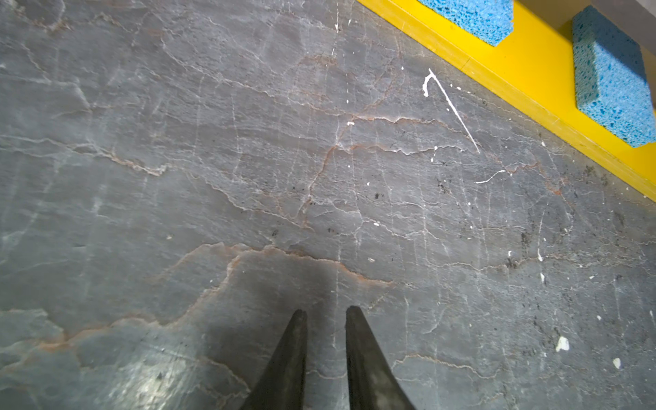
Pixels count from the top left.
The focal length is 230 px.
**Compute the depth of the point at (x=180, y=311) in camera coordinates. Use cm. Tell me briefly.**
About 9.4 cm from the camera.

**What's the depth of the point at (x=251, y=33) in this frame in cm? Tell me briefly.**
Looks like 13.7 cm.

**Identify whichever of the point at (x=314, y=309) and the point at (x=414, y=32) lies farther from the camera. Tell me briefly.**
The point at (x=414, y=32) is further away.

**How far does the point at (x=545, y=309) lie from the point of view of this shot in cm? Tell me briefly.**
Somewhere near 15.0 cm.

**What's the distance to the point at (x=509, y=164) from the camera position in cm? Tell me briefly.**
Looks like 17.5 cm.

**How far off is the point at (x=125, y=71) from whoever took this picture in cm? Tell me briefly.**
Approximately 11.1 cm.

